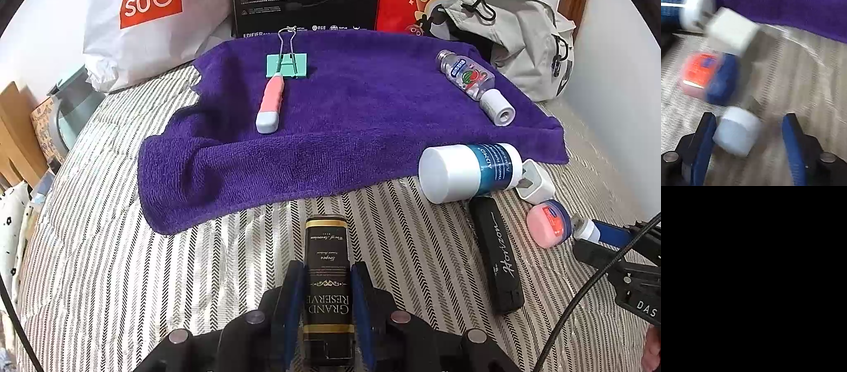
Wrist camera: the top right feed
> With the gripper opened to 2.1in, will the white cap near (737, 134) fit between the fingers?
Yes
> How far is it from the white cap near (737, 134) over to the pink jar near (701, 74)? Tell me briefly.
Roughly 1.8in in a straight line.
